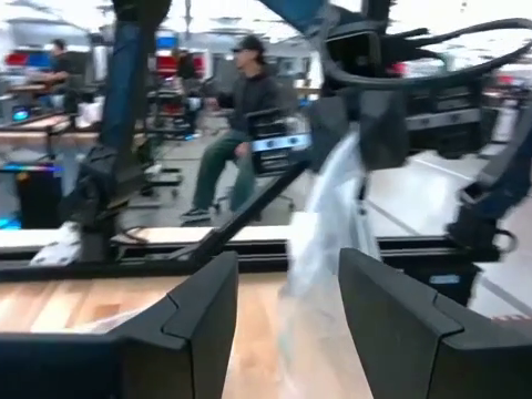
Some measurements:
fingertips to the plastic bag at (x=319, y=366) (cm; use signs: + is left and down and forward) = [-5.5, 22.2, 18.5]
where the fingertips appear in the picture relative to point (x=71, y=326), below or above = above
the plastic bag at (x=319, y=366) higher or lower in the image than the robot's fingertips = lower
